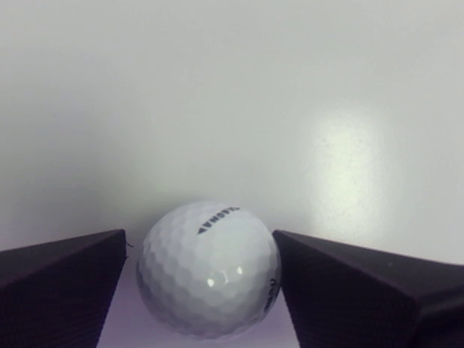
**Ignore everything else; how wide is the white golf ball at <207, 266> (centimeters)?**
~4.5 cm

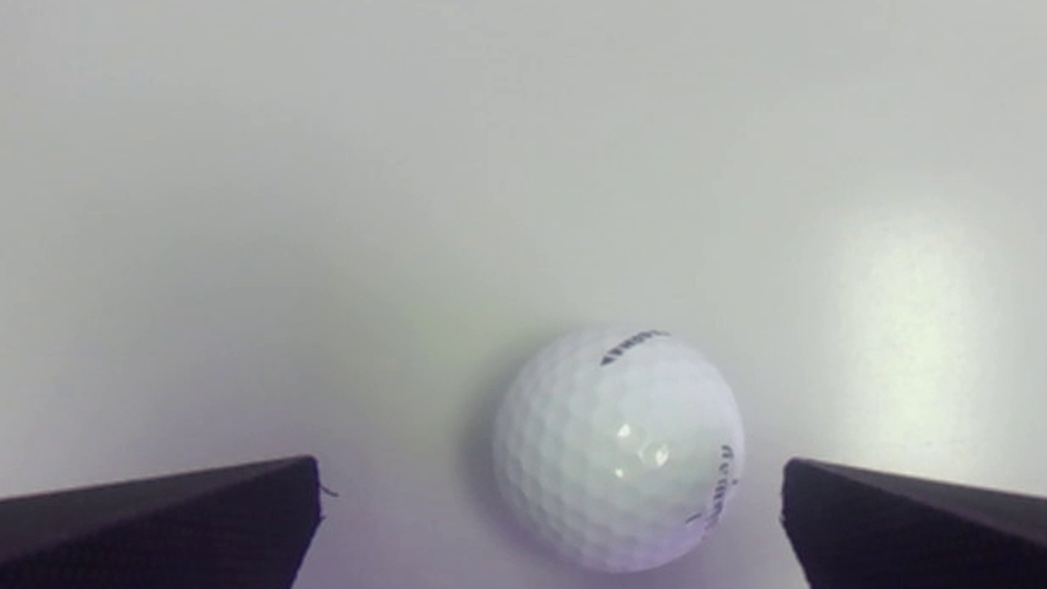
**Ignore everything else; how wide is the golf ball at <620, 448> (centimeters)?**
~4.1 cm

